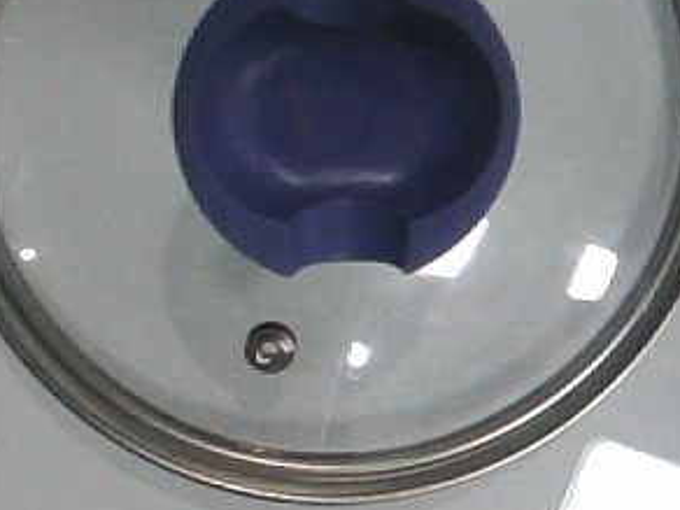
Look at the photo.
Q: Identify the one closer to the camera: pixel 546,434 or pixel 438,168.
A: pixel 438,168
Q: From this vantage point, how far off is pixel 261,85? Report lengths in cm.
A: about 20.6 cm
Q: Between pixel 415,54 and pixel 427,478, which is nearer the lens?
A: pixel 415,54
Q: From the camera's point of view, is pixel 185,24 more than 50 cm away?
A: no
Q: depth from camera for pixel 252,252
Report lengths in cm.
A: about 20.4 cm
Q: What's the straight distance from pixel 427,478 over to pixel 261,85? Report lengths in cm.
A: about 10.5 cm
